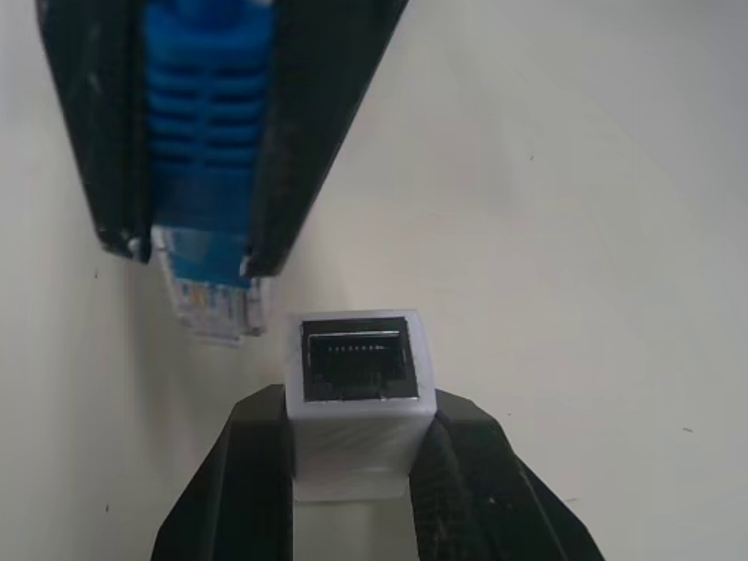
1. the white coupler at [358, 390] broader than 0.36 inches
Return a boolean.
true
2. what depth is the white coupler at [358, 390] at
No need to be exact.
3 inches
